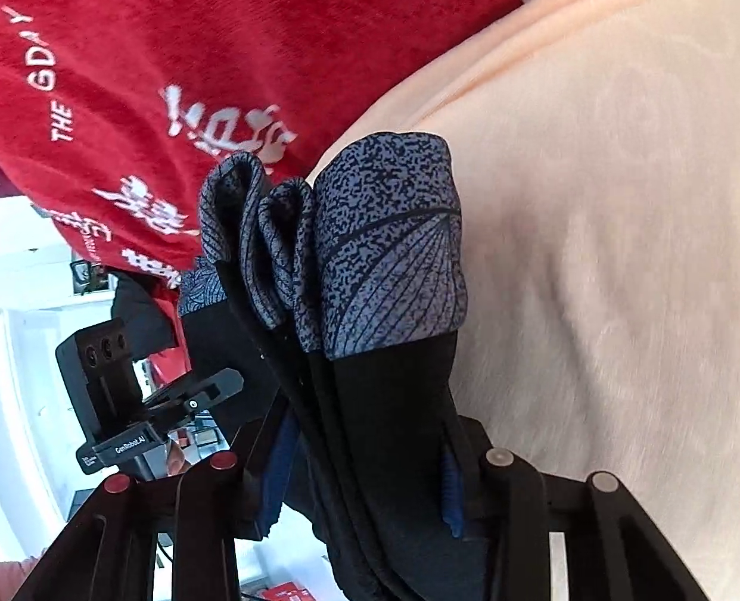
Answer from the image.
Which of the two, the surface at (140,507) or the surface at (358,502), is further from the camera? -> the surface at (358,502)
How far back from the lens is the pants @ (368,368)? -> 9.1 centimeters
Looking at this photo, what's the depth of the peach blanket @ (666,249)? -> 10.5 centimeters
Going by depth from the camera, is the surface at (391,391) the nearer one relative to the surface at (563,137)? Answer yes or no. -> yes
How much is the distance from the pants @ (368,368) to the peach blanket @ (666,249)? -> 12.0 centimeters
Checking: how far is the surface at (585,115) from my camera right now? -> 12.7 centimeters
